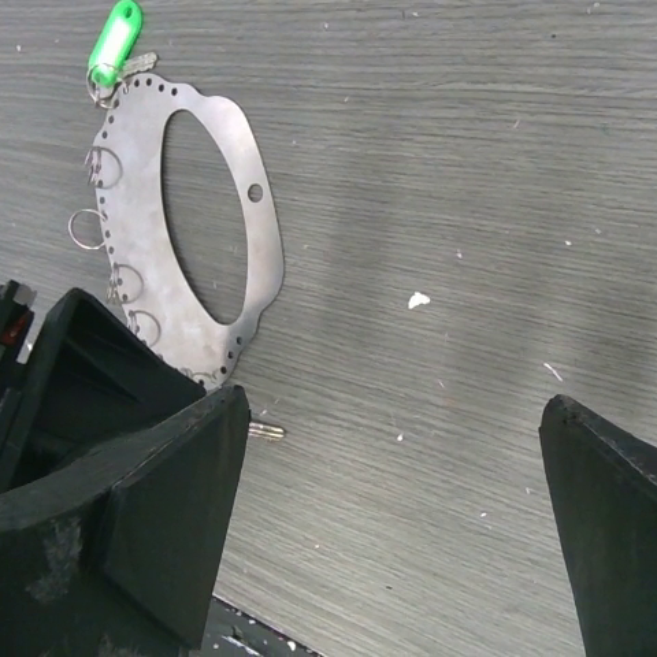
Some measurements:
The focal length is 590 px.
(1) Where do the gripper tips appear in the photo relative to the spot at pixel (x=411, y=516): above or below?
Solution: In the photo, the gripper tips are above the spot at pixel (x=411, y=516).
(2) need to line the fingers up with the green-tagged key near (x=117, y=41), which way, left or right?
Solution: To reach the green-tagged key near (x=117, y=41), the hand has to go left.
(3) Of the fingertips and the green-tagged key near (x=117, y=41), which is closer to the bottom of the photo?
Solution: The fingertips are nearer the bottom of the photo than the green-tagged key near (x=117, y=41).
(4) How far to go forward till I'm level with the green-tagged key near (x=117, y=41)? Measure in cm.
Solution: Along the tool axis, the green-tagged key near (x=117, y=41) sits beyond the tool tip by 24.2 centimeters.
